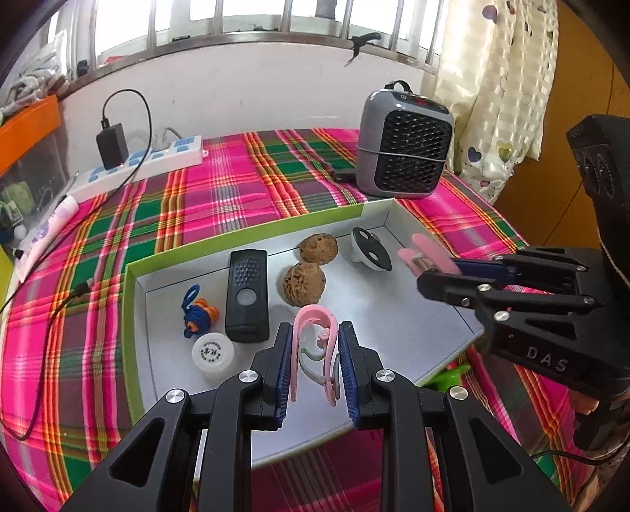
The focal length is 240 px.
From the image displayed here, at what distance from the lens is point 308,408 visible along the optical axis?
0.127 m

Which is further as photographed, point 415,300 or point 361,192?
point 361,192

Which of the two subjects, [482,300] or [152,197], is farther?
[152,197]

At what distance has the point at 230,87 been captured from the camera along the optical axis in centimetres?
37.2

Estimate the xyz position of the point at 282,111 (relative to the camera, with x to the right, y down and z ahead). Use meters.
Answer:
(-0.073, -0.346, 0.454)

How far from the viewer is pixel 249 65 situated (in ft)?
1.148

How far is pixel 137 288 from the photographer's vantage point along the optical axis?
14.6 centimetres

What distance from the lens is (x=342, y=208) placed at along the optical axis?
200 millimetres

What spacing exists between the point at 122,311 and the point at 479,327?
26.8 centimetres

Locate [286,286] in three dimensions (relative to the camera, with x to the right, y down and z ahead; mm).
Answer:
(-20, 13, 166)

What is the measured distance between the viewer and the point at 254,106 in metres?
0.423

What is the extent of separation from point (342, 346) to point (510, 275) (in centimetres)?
11.8

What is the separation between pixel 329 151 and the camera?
0.371 meters

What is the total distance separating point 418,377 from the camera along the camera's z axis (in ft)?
0.472

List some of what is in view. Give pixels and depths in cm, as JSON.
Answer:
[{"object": "white round cap", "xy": [212, 352], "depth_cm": 12.5}, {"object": "black rectangular remote", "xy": [247, 291], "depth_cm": 15.1}]

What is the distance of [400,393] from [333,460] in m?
0.083

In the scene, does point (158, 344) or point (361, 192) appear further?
point (361, 192)

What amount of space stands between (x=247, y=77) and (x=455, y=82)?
1.771 ft
